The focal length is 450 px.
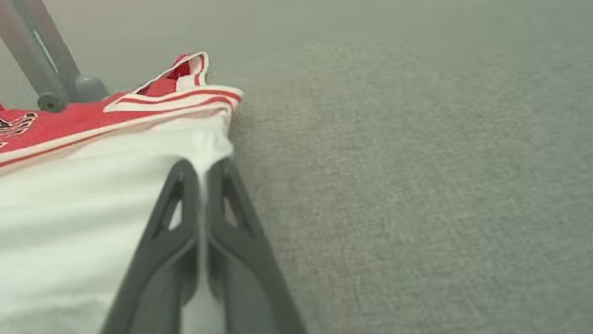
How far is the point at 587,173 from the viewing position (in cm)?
20.1

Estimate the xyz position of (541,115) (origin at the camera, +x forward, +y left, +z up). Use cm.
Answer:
(22.7, -10.7, 2.4)

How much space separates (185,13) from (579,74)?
1.359 feet

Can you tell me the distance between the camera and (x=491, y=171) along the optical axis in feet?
0.68

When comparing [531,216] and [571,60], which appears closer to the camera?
[531,216]

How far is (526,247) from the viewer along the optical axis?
18.0cm

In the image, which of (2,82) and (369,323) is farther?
(2,82)

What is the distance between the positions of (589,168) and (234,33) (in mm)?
441

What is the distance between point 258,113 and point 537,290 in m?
0.15

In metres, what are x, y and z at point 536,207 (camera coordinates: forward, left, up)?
(0.192, -0.088, -0.014)

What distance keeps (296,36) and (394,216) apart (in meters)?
0.44

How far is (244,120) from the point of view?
250 mm

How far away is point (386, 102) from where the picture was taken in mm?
246

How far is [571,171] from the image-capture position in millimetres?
203

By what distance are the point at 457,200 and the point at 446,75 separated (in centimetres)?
8.7

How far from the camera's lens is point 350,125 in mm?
234

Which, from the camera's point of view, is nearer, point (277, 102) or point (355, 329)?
point (355, 329)

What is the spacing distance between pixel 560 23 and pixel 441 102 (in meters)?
0.10

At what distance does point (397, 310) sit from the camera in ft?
0.54

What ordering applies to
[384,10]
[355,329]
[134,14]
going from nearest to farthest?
[355,329] < [134,14] < [384,10]

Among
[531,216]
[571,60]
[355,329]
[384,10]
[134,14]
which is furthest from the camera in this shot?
[384,10]

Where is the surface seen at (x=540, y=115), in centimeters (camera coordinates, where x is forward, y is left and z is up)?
(22.7, -10.7, 2.4)

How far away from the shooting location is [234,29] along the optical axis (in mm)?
557
